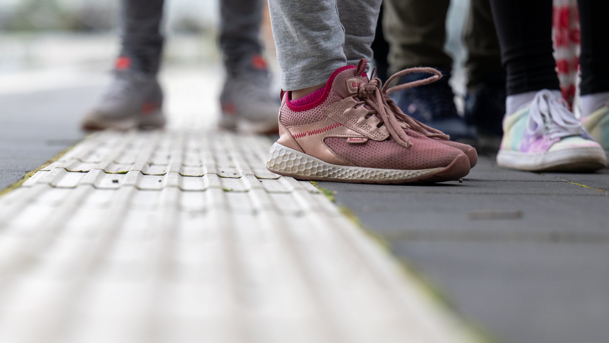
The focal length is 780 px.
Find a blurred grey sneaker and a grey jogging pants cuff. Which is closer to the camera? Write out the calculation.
Blurred grey sneaker: pixel (128, 104), depth: about 151.5 cm
Grey jogging pants cuff: pixel (307, 76), depth: about 92.5 cm
Depths: 92.5 < 151.5
Closer to the camera: grey jogging pants cuff
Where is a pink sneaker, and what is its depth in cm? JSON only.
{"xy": [358, 136], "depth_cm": 91.1}
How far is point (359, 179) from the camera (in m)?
0.911
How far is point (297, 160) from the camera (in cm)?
94.0
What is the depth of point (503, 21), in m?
1.067
